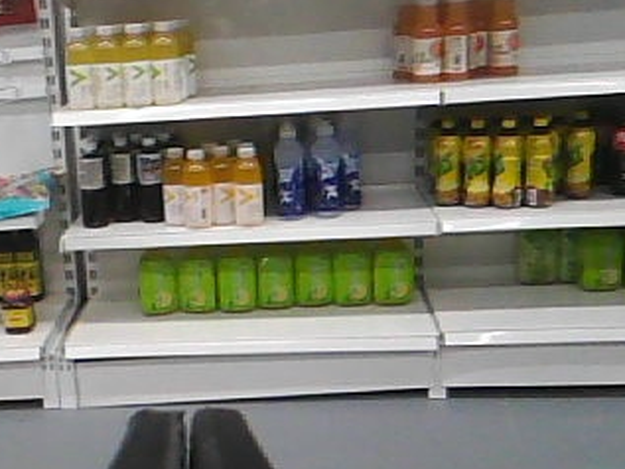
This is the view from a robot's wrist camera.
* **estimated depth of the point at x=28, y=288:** 244.7cm
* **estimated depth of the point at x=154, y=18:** 241.5cm
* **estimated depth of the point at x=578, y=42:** 248.2cm
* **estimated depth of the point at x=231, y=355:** 226.5cm
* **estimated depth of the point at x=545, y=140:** 230.1cm
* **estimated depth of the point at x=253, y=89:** 244.9cm
